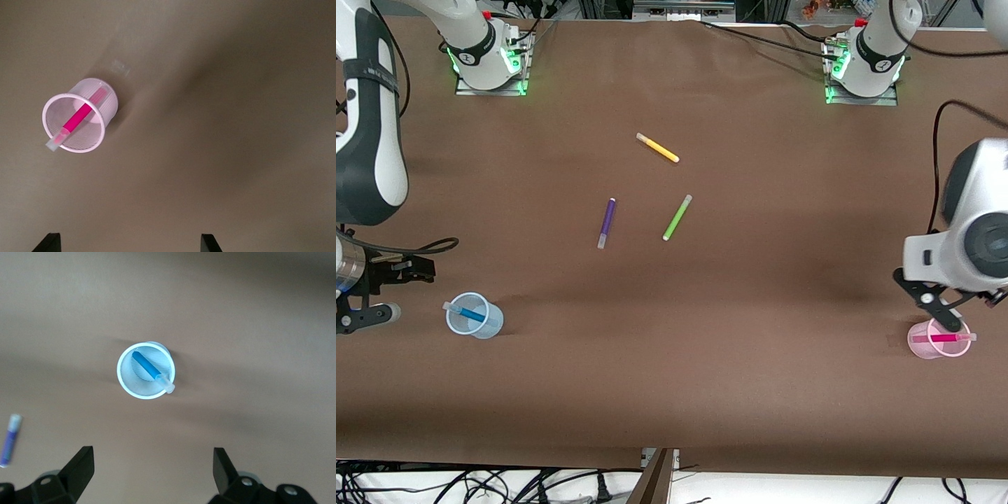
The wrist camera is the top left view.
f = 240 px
**From the wrist cam's point of view, where is the pink marker @ (x=77, y=117) relative to the gripper's aim, horizontally and vertically? No need to be exact.**
Correction is 3 inches left and 4 inches up.

**Measure the gap from the fingertips to the pink cup @ (x=109, y=107). No need to be exact.**
The pink cup @ (x=109, y=107) is 8 inches away.

